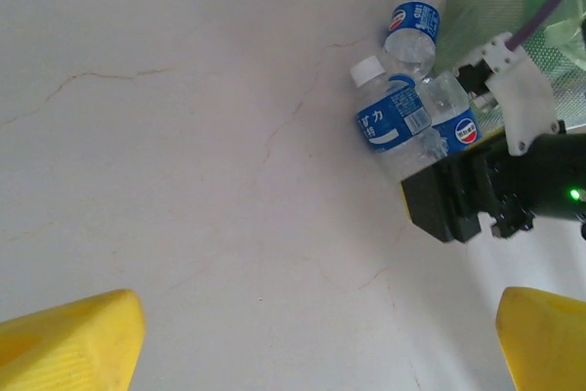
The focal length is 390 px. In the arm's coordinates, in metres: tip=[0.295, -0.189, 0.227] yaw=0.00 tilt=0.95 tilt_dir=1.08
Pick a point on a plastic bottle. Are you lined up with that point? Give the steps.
Plastic bottle: at (445, 100)
Going straight down, the gripper lands at: (150, 308)
Offset right in the picture ≈ 0.264 m
Offset up in the picture ≈ 0.208 m
Picture right, in the arm's axes = (cos(yaw), sin(yaw)) = (cos(0.00), sin(0.00)) = (1.000, 0.000)
Picture up, in the arm's axes = (-sin(yaw), cos(yaw)) = (0.000, 1.000)
Move = offset right × picture right + offset up × picture up = 0.264 × (1.000, 0.000) + 0.208 × (0.000, 1.000) = (0.264, 0.208) m
Goal = tip + move = (0.295, -0.189) + (0.264, 0.208) = (0.559, 0.019) m
Distance to move = √(0.264² + 0.208²) = 0.336 m
Lined up (within 0.02 m)? 0.336 ≥ 0.02, so no
